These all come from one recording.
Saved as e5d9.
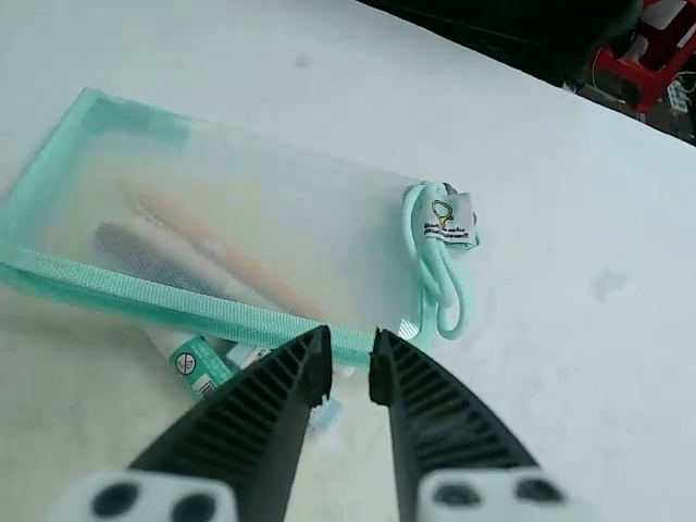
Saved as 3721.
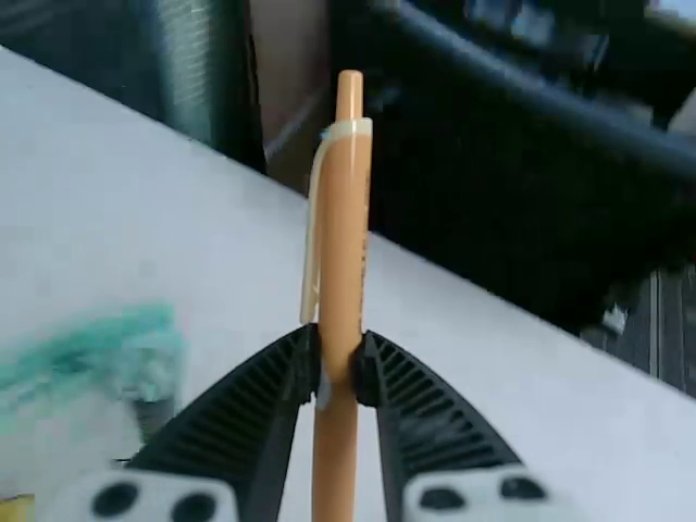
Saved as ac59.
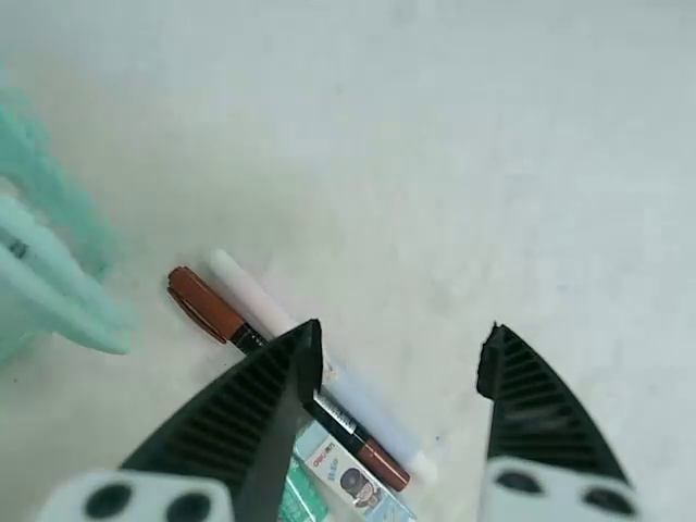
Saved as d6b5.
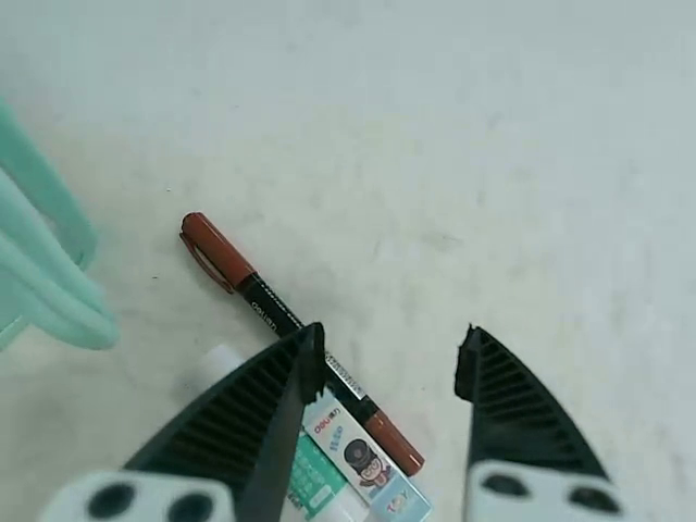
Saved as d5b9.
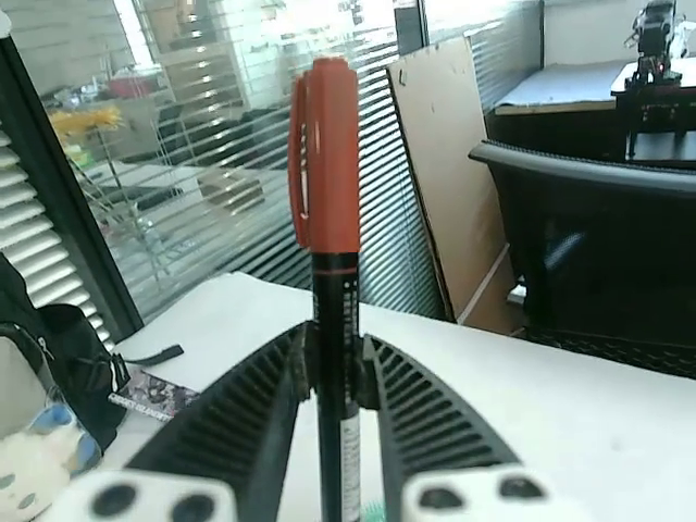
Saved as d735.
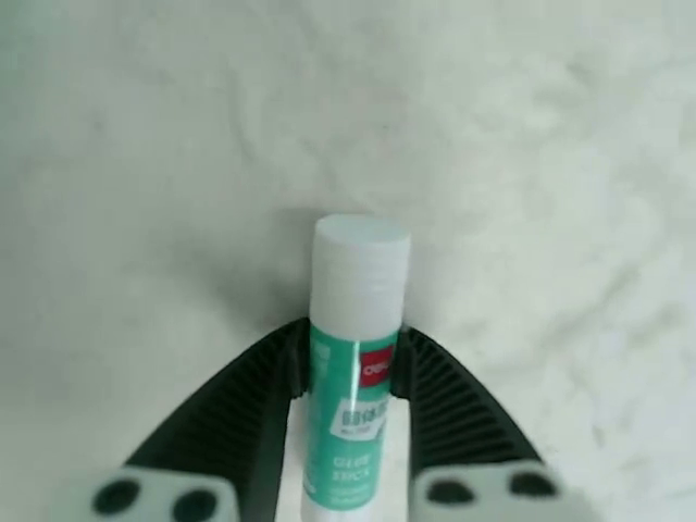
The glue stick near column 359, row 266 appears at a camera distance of 10.7 cm.
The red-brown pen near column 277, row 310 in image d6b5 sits 20.7 cm from the camera.
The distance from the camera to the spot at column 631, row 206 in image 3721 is 51.6 cm.
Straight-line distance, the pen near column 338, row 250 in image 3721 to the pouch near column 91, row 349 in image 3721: 33.5 cm.
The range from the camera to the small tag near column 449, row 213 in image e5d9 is 27.2 cm.
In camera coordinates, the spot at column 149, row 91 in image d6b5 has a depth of 26.2 cm.
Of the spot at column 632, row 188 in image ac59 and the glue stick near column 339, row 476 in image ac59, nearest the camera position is the glue stick near column 339, row 476 in image ac59.
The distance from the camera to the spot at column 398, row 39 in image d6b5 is 27.8 cm.
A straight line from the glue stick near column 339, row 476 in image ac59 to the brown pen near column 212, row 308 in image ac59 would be 9.4 cm long.
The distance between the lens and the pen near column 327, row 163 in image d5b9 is 11.4 cm.
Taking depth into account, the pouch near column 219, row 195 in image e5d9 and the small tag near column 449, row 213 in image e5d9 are 13.5 cm apart.
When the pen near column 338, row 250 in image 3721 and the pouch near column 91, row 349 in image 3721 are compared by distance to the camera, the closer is the pen.
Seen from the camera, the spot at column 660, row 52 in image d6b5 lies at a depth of 27.8 cm.
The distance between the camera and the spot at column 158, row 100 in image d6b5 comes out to 26.0 cm.
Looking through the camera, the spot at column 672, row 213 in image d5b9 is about 47.1 cm away.
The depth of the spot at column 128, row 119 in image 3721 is 56.1 cm.
